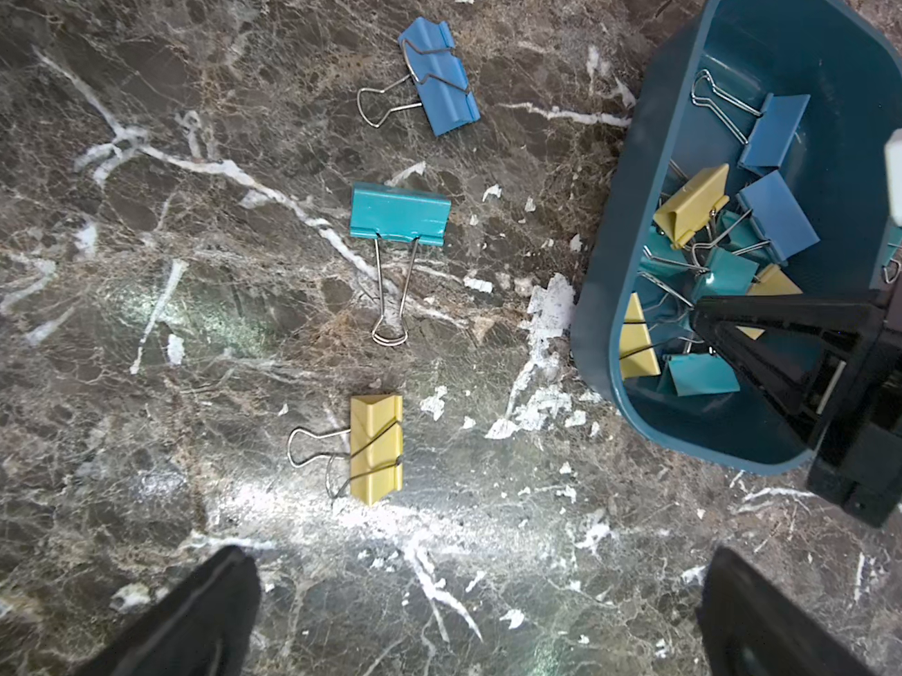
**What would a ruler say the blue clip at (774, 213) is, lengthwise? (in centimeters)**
5.0

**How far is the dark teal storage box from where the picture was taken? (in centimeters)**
28.1

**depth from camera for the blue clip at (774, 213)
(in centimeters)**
29.7

